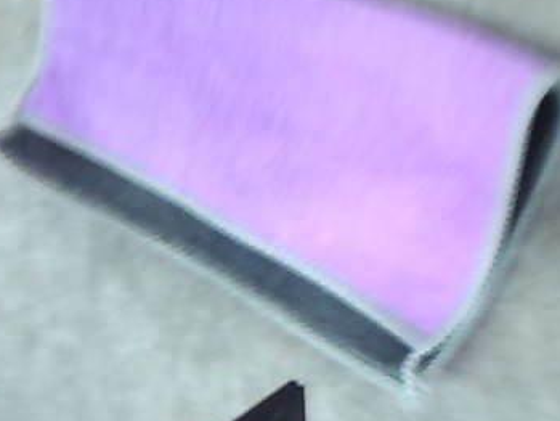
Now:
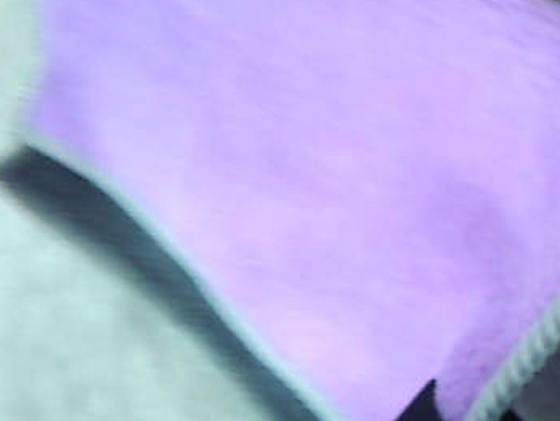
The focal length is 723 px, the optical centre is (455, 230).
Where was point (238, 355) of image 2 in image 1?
[224, 252]
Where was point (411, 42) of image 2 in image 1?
[370, 37]
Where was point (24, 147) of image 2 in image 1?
[19, 128]
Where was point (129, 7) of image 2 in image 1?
[140, 22]
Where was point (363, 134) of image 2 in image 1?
[333, 93]
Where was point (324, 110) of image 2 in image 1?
[305, 81]
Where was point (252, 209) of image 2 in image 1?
[243, 150]
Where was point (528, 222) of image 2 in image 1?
[443, 124]
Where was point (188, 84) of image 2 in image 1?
[191, 72]
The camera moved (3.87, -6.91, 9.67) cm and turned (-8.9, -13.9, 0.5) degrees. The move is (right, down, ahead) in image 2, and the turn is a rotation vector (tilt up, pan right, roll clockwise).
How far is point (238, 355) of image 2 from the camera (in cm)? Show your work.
In image 1: (224, 252)
Lens distortion: small
With the camera's turn undone = (224, 252) rotated by (8.9, 13.9, -0.5) degrees = (406, 141)
Disparity in y = 141 - 355 = -214 px
Pixels from centre = 141 - 230 = -89 px
Depth = (focal length · move down - pixels from centre · move ahead) / disparity = (723 · (-6.91) - (-89) · 9.67) / (-214) = (-4995.93 - (-860.63)) / (-214) = -4135.3 / (-214) = 19.3 cm
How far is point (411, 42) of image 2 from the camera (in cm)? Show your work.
In image 1: (370, 37)
Lens distortion: small
With the camera's turn undone = (370, 37) rotated by (8.9, 13.9, -0.5) degrees = (545, -90)
Disparity in x = 545 - 411 = 134 px
Pixels from centre = 545 - 455 = 90 px
Depth = (focal length · move right - pixels from centre · move ahead) / disparity = (723 · 3.87 - 90 · 9.67) / 134 = (2798.01 - 870.3) / 134 = 1927.71 / 134 = 14.4 cm
